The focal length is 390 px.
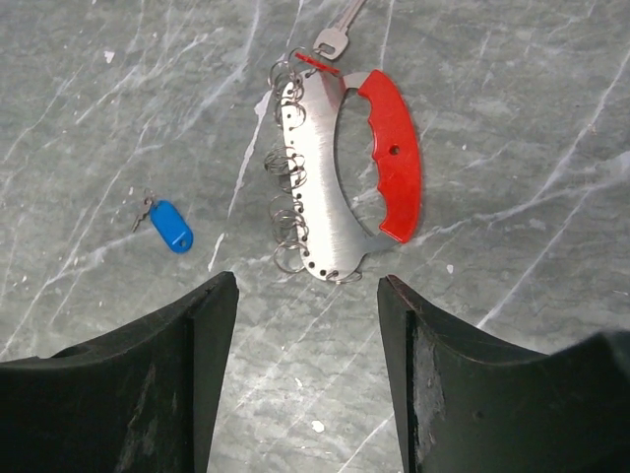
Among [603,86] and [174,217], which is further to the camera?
[174,217]

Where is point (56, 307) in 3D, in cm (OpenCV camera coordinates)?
(-23.6, 6.6, 34.0)

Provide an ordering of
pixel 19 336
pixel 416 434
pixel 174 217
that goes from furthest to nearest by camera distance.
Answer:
1. pixel 19 336
2. pixel 174 217
3. pixel 416 434

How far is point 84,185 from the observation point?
13.63 inches

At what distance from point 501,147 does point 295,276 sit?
153 millimetres

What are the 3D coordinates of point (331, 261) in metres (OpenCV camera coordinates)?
(0.006, 0.018, 0.255)

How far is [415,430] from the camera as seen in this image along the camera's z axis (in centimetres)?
9.3

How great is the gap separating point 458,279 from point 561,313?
2.22 inches

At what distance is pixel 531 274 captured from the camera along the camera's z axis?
21.7 centimetres

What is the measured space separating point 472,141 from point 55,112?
1.247ft

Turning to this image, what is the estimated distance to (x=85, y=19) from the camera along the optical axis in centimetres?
37.2

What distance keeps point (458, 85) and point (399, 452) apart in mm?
229

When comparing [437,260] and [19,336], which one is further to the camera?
[19,336]

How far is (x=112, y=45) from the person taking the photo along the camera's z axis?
1.165 feet

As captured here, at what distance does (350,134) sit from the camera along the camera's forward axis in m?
0.27

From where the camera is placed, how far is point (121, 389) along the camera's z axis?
61 mm

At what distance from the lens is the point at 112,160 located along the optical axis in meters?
0.34

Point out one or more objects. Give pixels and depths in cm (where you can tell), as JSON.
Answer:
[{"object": "silver key blade", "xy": [335, 37], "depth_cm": 27.5}, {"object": "keyring", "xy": [325, 188]}, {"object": "blue-headed key", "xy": [172, 227], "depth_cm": 30.1}]
